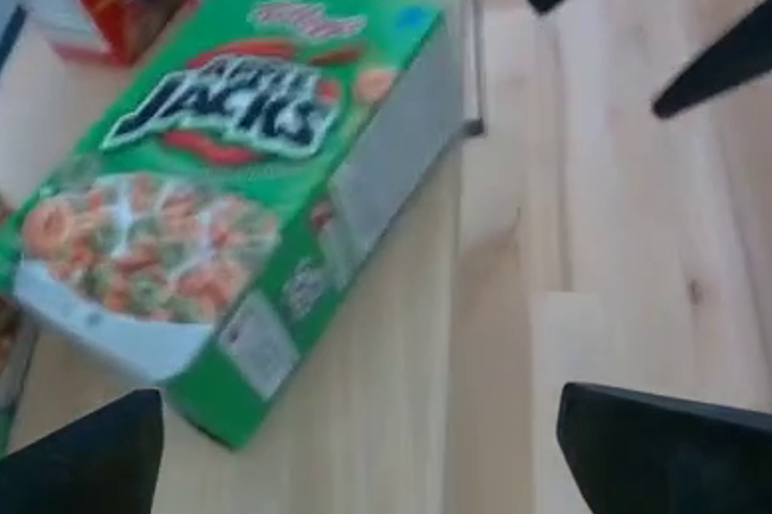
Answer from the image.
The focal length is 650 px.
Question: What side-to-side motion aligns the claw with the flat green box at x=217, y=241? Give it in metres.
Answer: 0.029 to the left

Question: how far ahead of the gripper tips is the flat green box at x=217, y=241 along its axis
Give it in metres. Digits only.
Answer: 0.046

